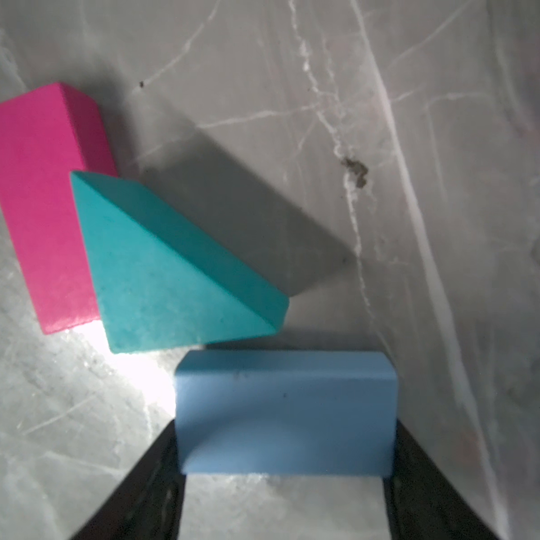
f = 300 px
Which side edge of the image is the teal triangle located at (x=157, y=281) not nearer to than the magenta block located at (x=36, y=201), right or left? left
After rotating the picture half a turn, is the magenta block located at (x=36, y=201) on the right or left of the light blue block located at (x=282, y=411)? right
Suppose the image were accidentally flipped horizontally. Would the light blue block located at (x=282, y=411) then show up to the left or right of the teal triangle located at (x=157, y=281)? left
